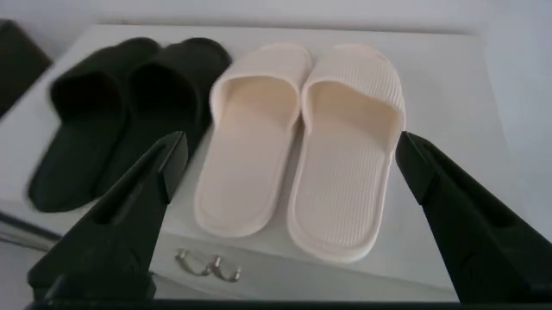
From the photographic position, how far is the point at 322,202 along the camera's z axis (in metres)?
0.251

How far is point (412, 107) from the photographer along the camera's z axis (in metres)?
0.320

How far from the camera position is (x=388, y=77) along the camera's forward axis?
271 mm

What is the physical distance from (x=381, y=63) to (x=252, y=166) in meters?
0.168

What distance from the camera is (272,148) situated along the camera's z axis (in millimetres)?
287

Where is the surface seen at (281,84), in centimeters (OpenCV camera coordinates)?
(0.7, -7.7, 31.3)

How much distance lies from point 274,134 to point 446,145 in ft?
0.588

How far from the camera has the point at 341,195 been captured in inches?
9.83

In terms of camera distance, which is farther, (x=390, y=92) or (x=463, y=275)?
(x=390, y=92)

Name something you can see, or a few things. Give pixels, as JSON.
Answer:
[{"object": "cream slippers", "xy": [346, 147]}, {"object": "black slippers", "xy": [121, 102]}, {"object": "handles", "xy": [216, 266]}]

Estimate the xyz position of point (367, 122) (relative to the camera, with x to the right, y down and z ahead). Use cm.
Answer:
(9.1, -3.0, 27.5)

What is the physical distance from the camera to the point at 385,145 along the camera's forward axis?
26.1cm

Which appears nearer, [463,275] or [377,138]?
[463,275]

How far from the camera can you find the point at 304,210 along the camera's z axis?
252 mm

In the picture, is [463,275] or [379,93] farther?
[379,93]

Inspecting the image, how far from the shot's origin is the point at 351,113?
0.283 m

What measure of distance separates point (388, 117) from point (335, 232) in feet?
0.396

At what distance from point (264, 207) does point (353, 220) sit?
0.081m
